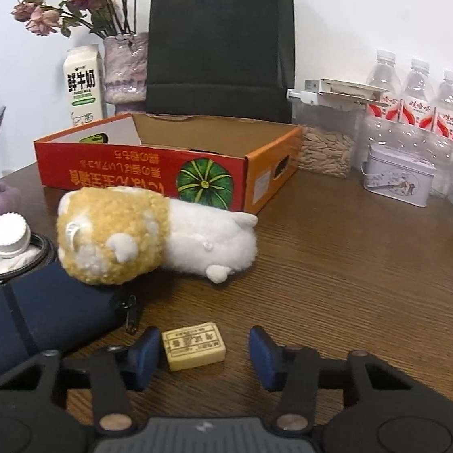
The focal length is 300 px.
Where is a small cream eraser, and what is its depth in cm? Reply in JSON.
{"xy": [191, 347], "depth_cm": 15.4}
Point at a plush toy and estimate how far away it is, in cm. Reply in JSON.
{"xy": [115, 233], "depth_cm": 13.5}
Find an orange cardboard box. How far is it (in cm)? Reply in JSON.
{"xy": [232, 164], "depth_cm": 23.8}
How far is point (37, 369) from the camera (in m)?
0.076
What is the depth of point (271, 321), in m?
0.184
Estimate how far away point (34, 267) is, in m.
0.210
